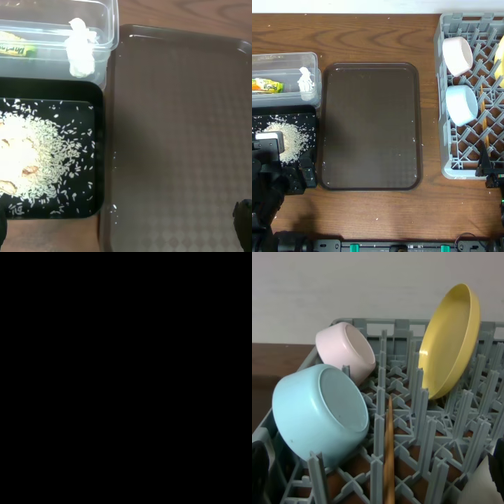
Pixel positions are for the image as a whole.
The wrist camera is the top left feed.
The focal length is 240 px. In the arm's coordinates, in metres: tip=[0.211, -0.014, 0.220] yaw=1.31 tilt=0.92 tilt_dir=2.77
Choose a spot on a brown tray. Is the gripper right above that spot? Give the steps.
Brown tray: pixel (191, 128)
Where the gripper would land: (88, 236)
Gap right in the image ≈ 0.152 m
Gap up in the image ≈ 0.160 m
Image right, in the arm's axes = (cos(yaw), sin(yaw)) = (cos(1.31), sin(1.31)) = (0.258, 0.966)
Image up, in the arm's axes = (-sin(yaw), cos(yaw)) = (-0.966, 0.258)
Move = gap right × image right + gap up × image up = 0.152 × (0.258, 0.966) + 0.160 × (-0.966, 0.258) = (-0.115, 0.188) m
Target = tip + move = (0.211, -0.014) + (-0.115, 0.188) = (0.096, 0.174) m
Length of the move = √((-0.115)² + 0.188²) = 0.220 m
Lined up (within 0.02 m)? 0.220 ≥ 0.02, so no
